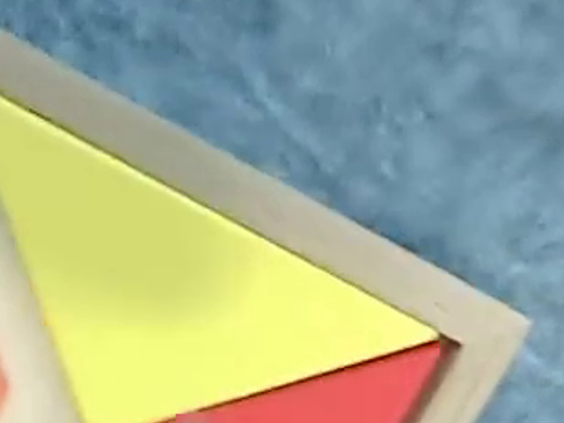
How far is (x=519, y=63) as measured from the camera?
170 millimetres

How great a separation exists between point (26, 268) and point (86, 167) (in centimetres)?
2.3

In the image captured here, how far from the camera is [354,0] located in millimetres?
165

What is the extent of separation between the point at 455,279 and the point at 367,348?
0.073 ft

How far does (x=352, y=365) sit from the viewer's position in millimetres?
167

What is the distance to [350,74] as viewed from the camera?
16.6 centimetres

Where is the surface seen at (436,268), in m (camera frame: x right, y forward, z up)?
(0.031, 0.168, -0.011)

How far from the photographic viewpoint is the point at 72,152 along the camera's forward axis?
15.7 cm

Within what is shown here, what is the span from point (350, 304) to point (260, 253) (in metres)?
0.021

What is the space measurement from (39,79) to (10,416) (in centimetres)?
6.7

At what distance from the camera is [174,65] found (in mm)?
162

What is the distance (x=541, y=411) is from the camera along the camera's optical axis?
0.579 feet

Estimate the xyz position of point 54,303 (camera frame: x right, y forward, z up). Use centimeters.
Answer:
(-4.5, 15.9, -1.8)

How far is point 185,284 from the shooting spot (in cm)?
16.1
